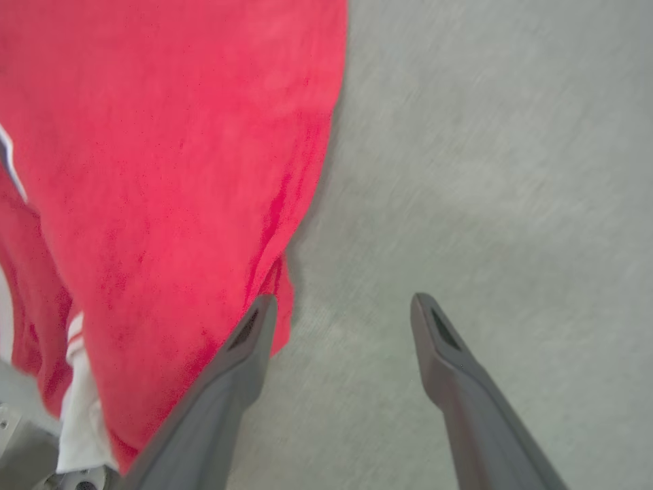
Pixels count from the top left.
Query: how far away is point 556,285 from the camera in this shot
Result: The camera is separated from point 556,285 by 188 millimetres.
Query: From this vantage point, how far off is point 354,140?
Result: Along the camera's viewing axis, point 354,140 is 185 millimetres out.
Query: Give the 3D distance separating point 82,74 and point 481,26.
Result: Going straight from point 82,74 to point 481,26 covers 222 millimetres.
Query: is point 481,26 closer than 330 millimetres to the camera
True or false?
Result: True.
